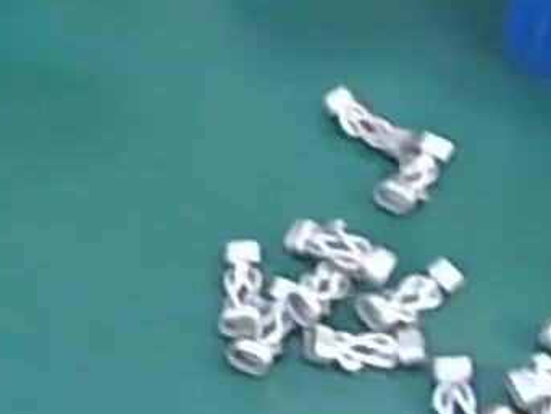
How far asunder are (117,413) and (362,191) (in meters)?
0.146

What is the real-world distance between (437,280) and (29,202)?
0.171 m

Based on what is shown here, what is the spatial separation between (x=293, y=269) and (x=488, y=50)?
153 mm

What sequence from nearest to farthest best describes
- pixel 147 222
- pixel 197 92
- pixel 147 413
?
pixel 147 413 < pixel 147 222 < pixel 197 92

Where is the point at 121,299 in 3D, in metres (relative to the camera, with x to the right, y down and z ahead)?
(-0.061, 0.037, 0.443)

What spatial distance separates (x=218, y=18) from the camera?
0.548m

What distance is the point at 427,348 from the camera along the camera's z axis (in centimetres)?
44.0

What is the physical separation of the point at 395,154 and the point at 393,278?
66mm

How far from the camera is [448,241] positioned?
47.6cm

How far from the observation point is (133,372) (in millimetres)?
424

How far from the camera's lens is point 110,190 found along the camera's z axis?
47.4cm

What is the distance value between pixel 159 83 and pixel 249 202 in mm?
80

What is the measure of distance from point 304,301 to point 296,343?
0.056ft

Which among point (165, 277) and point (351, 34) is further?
point (351, 34)

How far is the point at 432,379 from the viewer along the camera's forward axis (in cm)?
42.9

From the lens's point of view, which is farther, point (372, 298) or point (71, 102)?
point (71, 102)

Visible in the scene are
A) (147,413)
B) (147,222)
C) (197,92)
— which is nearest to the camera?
(147,413)

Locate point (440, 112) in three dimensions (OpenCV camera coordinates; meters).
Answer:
(0.073, -0.042, 0.518)

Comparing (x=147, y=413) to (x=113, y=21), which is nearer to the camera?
(x=147, y=413)

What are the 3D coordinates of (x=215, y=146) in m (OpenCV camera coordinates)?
(-0.026, -0.026, 0.493)

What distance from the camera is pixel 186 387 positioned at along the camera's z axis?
422 millimetres

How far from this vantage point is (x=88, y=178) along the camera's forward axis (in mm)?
476

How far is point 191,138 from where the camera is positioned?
495 mm
